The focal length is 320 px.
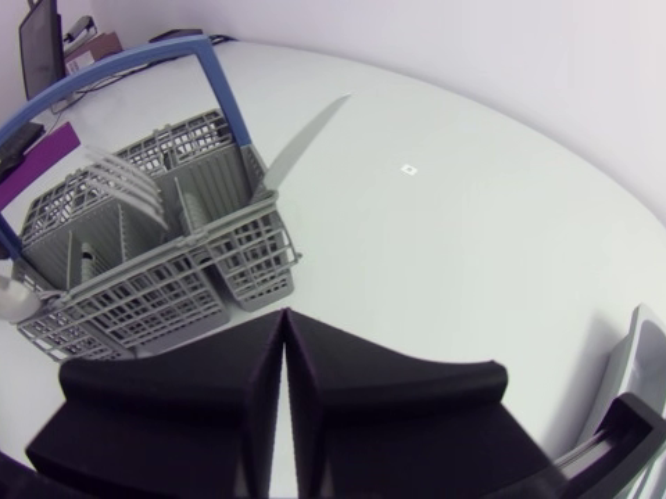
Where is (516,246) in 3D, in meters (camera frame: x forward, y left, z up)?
(0.303, -0.202, 0.001)

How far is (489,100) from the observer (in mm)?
487

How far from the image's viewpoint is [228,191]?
0.256 metres

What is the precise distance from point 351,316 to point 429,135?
299mm

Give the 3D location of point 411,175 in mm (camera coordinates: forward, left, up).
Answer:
(370, -97, 89)

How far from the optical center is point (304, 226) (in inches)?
12.87

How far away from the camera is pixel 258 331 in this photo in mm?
76

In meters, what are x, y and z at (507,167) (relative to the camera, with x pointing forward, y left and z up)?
(0.380, -0.246, 0.109)

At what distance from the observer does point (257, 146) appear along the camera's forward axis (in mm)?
419

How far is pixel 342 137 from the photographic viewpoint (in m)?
0.422

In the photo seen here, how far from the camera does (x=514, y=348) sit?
0.239 m

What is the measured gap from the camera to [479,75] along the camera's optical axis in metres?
0.466

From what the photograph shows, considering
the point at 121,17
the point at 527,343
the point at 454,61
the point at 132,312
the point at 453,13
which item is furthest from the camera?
the point at 121,17

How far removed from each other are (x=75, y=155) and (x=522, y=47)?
0.864 meters

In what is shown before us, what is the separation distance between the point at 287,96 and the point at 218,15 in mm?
626

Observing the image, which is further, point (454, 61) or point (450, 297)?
point (454, 61)

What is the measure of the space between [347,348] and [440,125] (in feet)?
1.507

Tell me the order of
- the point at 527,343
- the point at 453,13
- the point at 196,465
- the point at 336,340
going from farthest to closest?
the point at 453,13, the point at 527,343, the point at 336,340, the point at 196,465

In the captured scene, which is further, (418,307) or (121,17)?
(121,17)

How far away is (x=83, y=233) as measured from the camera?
207 mm

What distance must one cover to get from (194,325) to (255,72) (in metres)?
0.578

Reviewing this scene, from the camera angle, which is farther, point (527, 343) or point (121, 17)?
point (121, 17)

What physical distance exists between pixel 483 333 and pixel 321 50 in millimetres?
707
